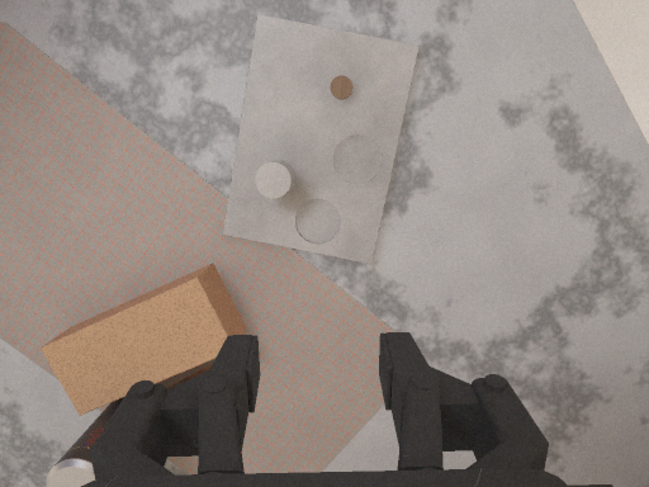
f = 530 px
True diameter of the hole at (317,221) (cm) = 4.3
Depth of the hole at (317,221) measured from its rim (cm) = 0.6
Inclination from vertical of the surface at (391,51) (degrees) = 90
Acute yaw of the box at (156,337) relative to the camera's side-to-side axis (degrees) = 25
